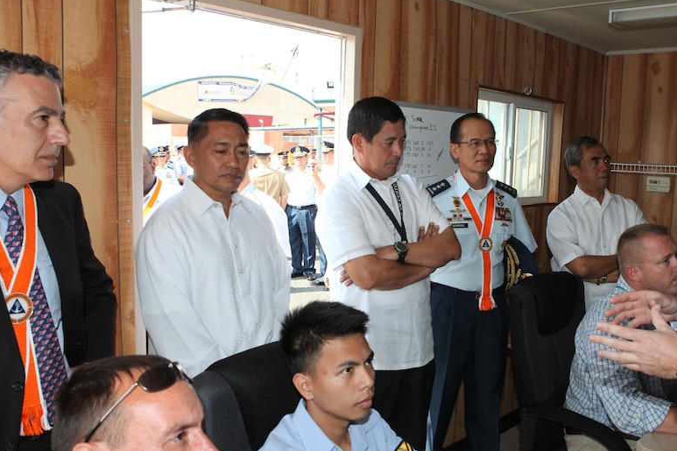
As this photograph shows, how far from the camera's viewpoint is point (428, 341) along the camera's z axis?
270 centimetres

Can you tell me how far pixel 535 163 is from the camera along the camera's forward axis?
4548 millimetres

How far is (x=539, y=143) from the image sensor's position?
14.9 feet

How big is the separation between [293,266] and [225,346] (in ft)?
20.4

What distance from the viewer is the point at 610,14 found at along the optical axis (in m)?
3.58

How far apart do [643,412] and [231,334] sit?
1.45m

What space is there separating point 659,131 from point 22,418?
15.9ft

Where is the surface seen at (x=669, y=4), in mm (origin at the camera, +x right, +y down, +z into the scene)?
(1935, -1292, 3469)

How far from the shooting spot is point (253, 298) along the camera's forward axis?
2.30 m

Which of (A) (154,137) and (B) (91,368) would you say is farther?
(A) (154,137)

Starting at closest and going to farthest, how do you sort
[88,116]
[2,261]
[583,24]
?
[2,261], [88,116], [583,24]

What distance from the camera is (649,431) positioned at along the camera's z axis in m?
1.98

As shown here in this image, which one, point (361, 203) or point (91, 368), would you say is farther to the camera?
point (361, 203)

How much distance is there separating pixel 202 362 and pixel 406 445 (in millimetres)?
772

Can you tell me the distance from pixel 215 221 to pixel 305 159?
654cm

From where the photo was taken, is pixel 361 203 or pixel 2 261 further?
pixel 361 203

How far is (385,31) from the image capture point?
3.16 metres

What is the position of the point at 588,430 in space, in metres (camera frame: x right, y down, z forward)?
(0.89, 0.73, 2.09)

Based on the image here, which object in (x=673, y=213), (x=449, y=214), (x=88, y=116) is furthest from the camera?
(x=673, y=213)

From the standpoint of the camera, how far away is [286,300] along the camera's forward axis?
2.49 m

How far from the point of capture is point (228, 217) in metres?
2.36

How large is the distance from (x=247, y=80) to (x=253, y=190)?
1891mm

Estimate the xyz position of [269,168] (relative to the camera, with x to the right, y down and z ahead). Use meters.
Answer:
(-0.89, -0.74, 8.05)
